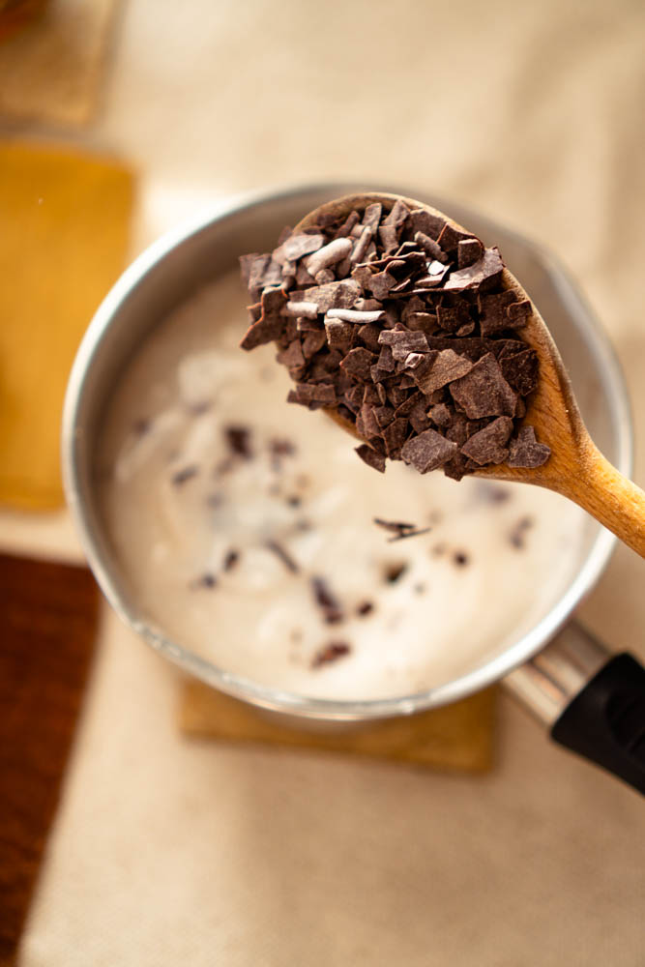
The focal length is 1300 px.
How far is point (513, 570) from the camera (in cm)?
36.1
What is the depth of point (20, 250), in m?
0.422
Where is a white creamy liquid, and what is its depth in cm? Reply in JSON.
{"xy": [311, 526], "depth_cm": 36.4}
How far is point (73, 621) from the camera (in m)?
0.402
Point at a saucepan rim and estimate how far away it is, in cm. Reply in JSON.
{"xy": [240, 682], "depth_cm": 33.1}
